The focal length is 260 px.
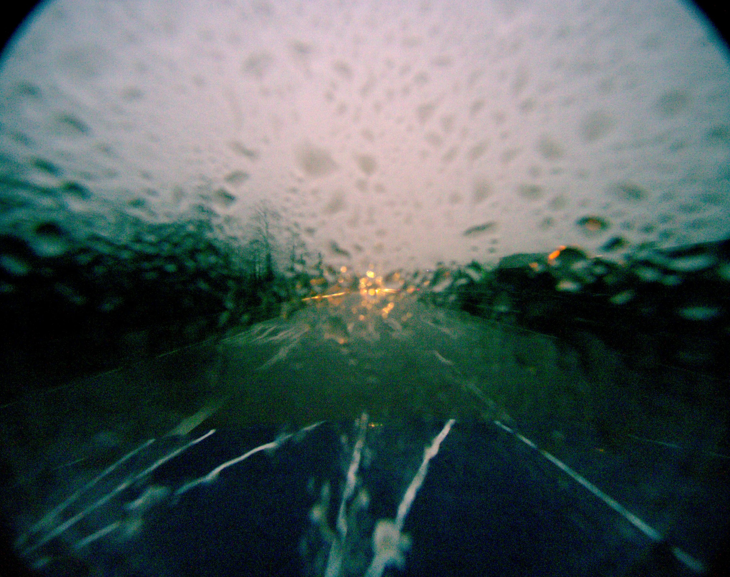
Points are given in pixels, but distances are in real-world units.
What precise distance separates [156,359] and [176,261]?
742 cm

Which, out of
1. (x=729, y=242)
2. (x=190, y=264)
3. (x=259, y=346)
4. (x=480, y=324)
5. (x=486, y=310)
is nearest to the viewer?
(x=259, y=346)

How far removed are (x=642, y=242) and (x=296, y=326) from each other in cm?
8309

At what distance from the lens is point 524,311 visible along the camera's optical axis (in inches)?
399

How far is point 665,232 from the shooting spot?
2.09 m

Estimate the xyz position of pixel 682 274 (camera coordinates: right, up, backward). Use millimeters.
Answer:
(21015, 1091, -17041)

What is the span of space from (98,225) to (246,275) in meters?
28.6

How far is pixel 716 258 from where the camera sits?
16360 millimetres

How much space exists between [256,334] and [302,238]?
187 feet

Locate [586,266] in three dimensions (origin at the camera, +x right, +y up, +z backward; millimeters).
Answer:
(24263, 2691, -28317)

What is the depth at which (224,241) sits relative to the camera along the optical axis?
134 feet

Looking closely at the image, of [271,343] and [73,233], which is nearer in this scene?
[271,343]

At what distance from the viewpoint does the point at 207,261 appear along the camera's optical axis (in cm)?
1259

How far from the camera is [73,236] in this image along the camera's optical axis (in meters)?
34.3

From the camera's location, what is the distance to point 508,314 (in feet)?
39.8

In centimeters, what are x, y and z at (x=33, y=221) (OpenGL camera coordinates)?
(-3473, 726, -2672)

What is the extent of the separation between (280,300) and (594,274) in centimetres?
3506

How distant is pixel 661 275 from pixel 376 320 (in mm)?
22395

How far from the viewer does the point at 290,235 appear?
62.8m

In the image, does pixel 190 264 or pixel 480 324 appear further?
pixel 190 264

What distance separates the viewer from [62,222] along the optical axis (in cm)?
3428

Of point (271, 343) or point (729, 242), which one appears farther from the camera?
point (729, 242)

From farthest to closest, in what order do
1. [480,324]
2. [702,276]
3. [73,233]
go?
[73,233] > [702,276] > [480,324]
